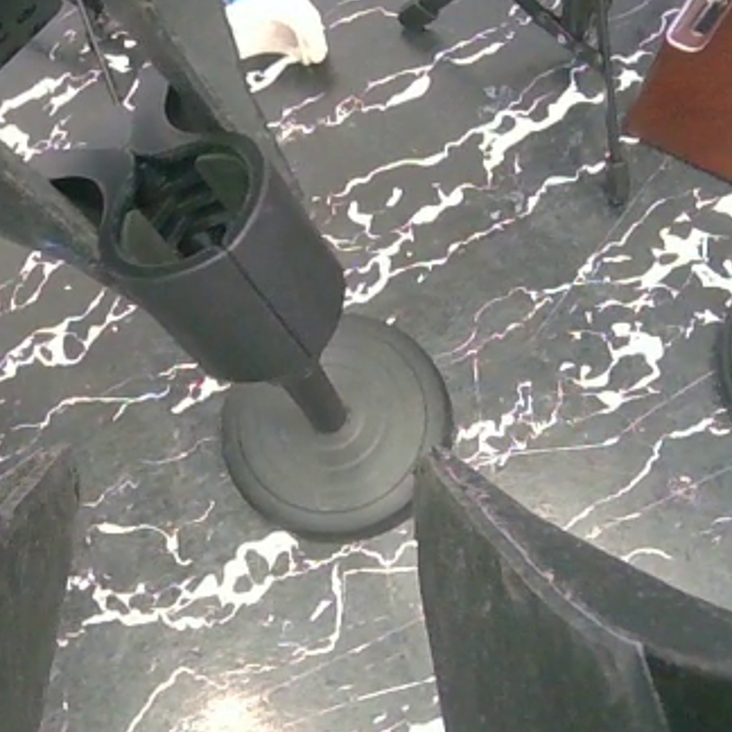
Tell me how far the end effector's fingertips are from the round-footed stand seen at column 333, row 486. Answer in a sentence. Right now, the round-footed stand seen at column 333, row 486 is 27.5 cm from the gripper tips.
